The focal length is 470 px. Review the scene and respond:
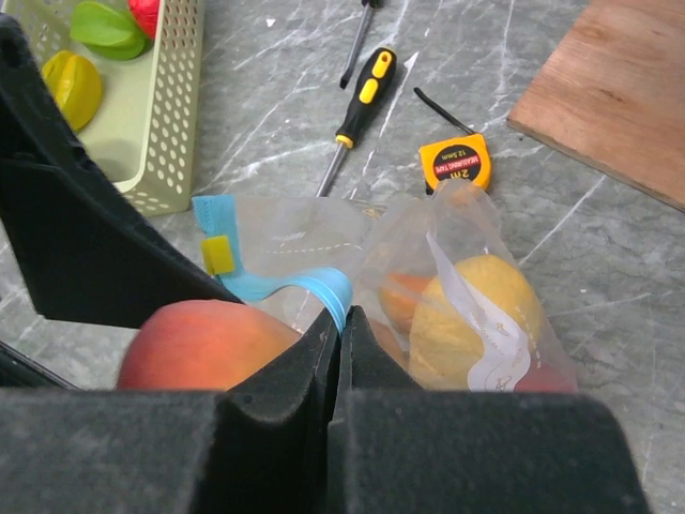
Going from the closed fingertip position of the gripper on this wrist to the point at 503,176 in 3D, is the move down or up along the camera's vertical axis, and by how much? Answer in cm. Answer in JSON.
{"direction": "up", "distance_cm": 8.8}

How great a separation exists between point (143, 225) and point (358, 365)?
0.097 meters

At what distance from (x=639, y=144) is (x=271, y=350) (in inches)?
14.34

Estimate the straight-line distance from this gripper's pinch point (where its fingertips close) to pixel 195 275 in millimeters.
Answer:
52

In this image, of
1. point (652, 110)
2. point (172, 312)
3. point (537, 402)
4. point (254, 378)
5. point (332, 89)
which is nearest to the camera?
point (537, 402)

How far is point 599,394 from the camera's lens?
0.329 m

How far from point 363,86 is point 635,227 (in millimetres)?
263

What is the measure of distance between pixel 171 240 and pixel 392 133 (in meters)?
0.242

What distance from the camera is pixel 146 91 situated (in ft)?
1.765

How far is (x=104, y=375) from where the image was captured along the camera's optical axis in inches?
17.63

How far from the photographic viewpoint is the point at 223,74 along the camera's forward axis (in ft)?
1.700

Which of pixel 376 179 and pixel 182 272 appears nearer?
pixel 182 272

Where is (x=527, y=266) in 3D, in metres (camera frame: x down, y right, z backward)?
(0.007, 0.150, -0.370)

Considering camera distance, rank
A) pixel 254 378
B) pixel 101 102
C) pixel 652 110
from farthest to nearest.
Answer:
pixel 101 102
pixel 652 110
pixel 254 378

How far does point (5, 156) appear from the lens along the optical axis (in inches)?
5.21

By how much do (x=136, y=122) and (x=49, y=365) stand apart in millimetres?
271

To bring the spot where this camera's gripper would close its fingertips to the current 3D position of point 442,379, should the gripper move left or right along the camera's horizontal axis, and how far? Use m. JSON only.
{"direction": "right", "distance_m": 0.056}

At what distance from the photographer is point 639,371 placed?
0.326 meters

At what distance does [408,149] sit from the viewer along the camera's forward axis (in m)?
0.429

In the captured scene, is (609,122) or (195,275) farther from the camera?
(609,122)

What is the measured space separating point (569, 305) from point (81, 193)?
336 mm

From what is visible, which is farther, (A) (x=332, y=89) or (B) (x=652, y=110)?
(A) (x=332, y=89)

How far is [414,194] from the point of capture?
0.414 m

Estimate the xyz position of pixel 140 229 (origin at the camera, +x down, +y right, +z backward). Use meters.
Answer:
(-0.009, -0.064, -0.151)

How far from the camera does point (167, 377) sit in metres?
0.128

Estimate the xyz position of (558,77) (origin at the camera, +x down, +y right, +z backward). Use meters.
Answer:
(-0.157, 0.189, -0.395)

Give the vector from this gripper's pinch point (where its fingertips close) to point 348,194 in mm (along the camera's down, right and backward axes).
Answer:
(-76, 5, -282)
